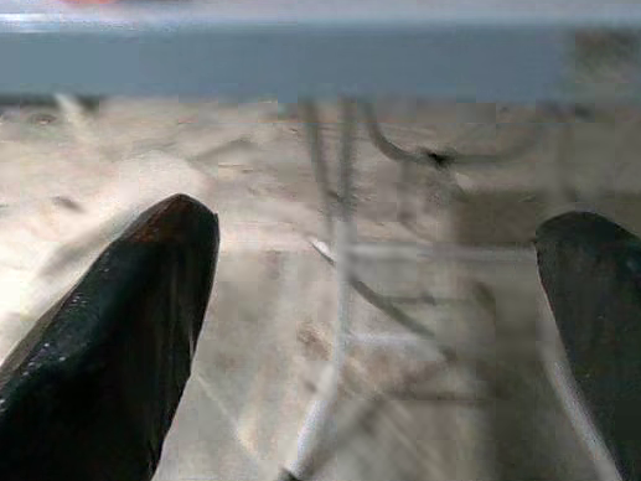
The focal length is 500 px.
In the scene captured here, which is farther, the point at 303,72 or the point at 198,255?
the point at 303,72

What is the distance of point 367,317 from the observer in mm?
1045

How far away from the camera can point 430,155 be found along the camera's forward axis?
0.777 meters

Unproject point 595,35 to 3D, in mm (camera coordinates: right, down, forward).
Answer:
(130, -97, 227)

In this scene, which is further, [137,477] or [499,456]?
[499,456]

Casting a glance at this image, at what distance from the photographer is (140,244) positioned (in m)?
0.075

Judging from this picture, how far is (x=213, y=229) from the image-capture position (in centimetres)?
10.1

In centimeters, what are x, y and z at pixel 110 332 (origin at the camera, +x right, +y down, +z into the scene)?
(-2.5, 1.1, 6.2)

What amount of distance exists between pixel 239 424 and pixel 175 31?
30.57 inches

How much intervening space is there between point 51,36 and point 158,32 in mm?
63

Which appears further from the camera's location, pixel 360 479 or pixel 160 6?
pixel 360 479

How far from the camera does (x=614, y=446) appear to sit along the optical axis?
77 millimetres

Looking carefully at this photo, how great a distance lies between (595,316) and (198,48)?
23.9cm

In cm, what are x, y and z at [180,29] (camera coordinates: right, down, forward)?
(-7.2, -10.9, 25.6)

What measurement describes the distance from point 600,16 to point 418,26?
0.284ft

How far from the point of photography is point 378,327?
1.022m

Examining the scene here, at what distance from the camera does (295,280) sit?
3.744 ft

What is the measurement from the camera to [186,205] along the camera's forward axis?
0.309 feet

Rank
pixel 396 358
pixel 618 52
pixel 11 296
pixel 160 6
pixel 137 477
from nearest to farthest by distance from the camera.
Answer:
pixel 137 477, pixel 618 52, pixel 160 6, pixel 396 358, pixel 11 296

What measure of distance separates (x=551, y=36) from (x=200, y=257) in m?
0.218

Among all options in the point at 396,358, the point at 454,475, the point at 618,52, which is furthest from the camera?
the point at 396,358

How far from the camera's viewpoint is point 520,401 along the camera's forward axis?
0.880 m

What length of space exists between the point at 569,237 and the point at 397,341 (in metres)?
0.766
